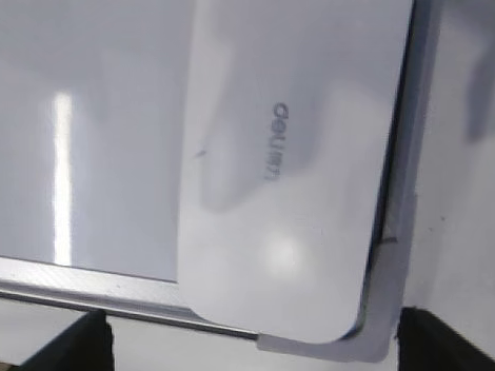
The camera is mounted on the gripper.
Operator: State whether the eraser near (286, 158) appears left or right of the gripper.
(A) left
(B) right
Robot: B
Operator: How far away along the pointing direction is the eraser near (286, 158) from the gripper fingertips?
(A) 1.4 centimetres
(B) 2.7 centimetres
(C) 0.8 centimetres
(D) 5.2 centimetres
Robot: D
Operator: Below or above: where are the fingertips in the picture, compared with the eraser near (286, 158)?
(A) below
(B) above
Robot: A
